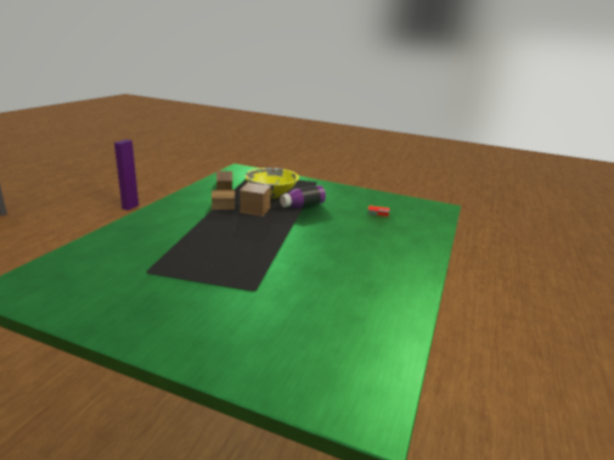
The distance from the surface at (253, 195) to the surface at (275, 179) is 19.8 cm.
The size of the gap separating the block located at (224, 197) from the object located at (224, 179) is 8.0 cm.
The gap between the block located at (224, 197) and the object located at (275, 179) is 4.6 cm.
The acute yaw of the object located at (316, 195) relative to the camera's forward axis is 55°.
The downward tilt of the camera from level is 25°.
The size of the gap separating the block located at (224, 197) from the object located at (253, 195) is 1.9 cm.
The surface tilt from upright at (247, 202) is 0°.
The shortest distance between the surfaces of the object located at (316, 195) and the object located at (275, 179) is 1.8 cm.
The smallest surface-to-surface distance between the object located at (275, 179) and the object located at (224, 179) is 4.1 cm.
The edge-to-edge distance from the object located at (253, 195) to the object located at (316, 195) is 2.6 cm.
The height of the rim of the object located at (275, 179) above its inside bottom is 5.0 cm.
